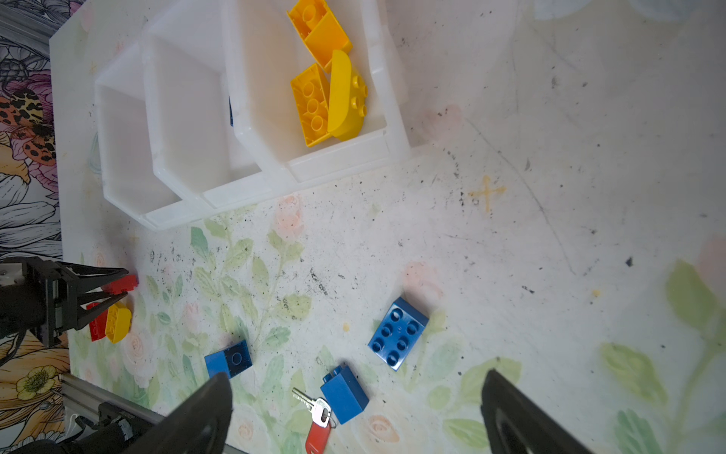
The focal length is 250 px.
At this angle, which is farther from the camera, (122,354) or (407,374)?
(122,354)

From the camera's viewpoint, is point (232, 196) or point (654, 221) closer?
point (654, 221)

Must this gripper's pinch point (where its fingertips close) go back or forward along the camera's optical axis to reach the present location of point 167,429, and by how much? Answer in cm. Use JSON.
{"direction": "back", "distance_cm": 2.8}

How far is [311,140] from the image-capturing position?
0.792ft

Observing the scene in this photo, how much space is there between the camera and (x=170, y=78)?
0.266 meters

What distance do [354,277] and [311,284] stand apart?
2.07 inches

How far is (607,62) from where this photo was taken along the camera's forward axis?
0.550 ft

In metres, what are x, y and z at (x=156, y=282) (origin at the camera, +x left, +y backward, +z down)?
(0.319, -0.405, 0.068)

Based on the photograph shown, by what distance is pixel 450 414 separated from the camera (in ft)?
0.714

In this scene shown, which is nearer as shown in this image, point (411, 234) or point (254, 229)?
point (411, 234)

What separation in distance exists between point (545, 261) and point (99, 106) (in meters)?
0.497

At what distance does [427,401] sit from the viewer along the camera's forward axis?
0.741ft

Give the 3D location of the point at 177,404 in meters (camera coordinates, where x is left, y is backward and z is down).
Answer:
(0.276, -0.391, 0.240)

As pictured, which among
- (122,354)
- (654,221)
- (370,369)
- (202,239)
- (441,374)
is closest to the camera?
(654,221)

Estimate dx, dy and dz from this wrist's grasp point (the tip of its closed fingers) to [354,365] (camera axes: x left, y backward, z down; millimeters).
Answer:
(3, -161, 70)

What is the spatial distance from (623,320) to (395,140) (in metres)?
0.191

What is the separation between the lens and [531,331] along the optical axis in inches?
7.50

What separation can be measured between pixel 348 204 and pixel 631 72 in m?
0.217

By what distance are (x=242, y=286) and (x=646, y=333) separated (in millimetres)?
367

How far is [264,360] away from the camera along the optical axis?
30.9 centimetres

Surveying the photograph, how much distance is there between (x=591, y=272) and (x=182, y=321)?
0.479m

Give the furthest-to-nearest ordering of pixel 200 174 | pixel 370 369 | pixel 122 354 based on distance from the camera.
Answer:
pixel 122 354
pixel 200 174
pixel 370 369

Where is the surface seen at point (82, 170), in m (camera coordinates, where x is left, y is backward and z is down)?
(0.552, -0.511, -0.125)

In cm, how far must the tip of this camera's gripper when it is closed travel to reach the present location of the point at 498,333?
15.4

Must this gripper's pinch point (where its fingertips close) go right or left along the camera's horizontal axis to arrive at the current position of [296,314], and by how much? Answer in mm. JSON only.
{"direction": "left", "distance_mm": 68}

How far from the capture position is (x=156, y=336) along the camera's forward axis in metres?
0.411

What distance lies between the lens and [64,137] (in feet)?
1.777
